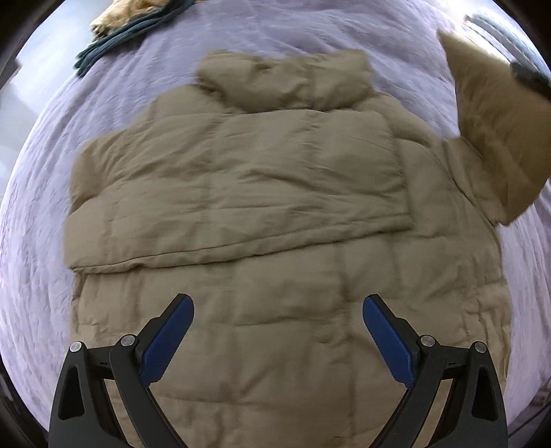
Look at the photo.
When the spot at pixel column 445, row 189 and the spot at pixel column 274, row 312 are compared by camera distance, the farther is the spot at pixel column 445, row 189.
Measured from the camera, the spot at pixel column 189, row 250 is 0.174 metres away.
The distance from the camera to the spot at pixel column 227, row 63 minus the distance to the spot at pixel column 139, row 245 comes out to 0.028 metres.
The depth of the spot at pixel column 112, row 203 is 0.176 metres.
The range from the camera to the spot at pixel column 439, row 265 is 0.175 metres.
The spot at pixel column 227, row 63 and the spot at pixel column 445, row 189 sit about 0.316 metres from each other.
